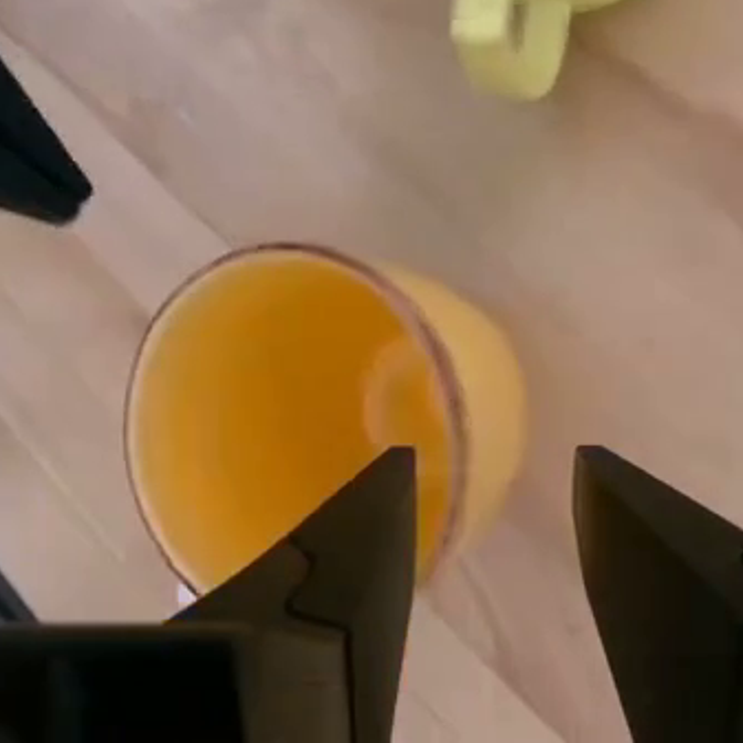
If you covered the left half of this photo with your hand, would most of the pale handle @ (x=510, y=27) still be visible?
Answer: yes
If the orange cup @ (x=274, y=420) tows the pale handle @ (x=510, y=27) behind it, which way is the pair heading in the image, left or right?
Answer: left
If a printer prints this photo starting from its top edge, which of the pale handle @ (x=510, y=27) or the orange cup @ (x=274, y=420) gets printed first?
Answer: the pale handle
